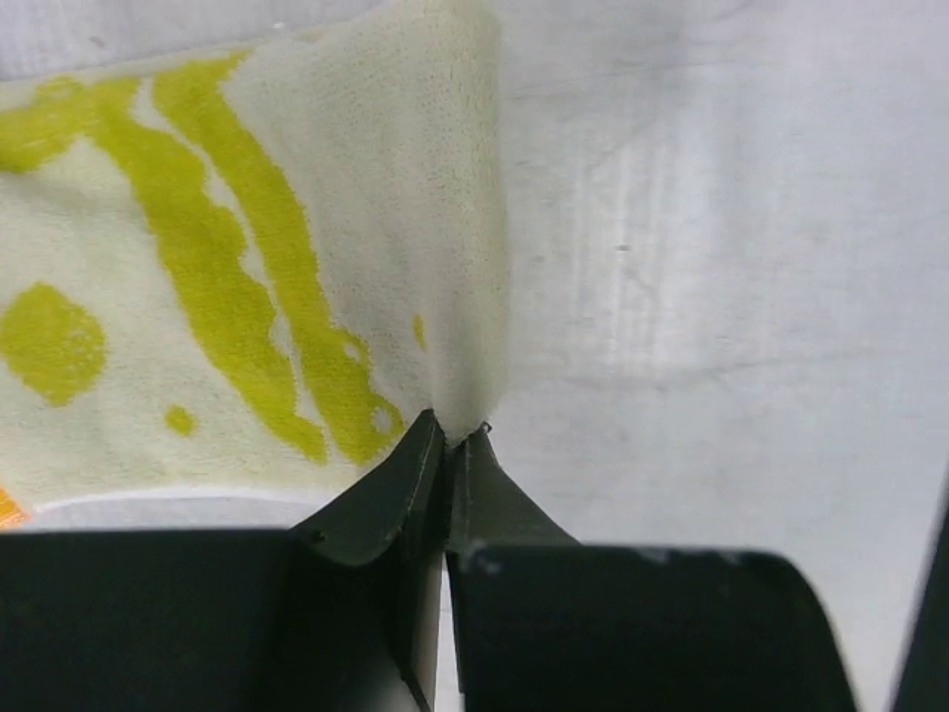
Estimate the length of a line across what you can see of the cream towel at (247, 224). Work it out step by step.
Physical span ≈ 13.0 cm
Edge pixels: (240, 48), (258, 487)
Span in the image = √((258 − 240)² + (487 − 48)²) = 439 px
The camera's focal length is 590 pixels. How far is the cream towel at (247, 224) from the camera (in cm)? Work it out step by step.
Depth = focal length × physical span / span in the image = 590 × 13.0 / 439 = 17.5 cm
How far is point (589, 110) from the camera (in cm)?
16.3
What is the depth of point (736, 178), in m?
0.17
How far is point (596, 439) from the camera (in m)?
0.20
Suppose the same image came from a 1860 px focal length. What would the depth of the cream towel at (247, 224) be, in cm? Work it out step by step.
Depth = focal length × physical span / span in the image = 1860 × 13.0 / 439 = 55.1 cm
